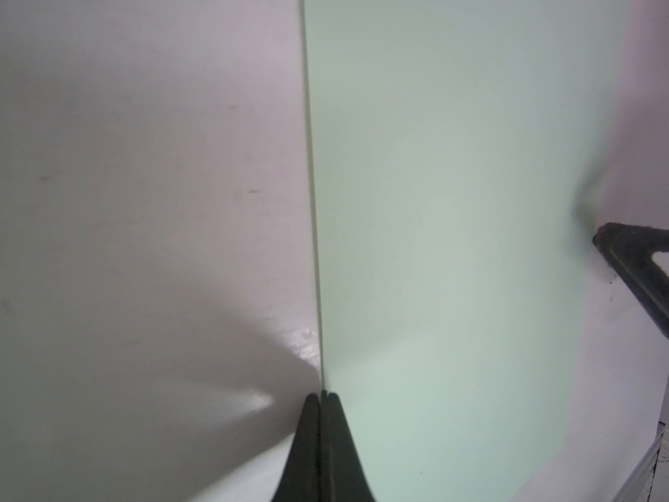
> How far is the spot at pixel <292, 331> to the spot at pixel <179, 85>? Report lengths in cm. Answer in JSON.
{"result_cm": 6.7}
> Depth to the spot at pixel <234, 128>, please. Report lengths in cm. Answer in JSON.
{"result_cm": 6.8}
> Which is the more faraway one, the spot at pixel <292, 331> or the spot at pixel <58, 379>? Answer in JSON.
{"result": "spot at pixel <292, 331>"}
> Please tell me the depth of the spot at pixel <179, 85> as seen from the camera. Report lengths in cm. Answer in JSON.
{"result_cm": 6.1}
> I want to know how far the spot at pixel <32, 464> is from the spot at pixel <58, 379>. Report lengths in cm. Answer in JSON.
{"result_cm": 1.9}
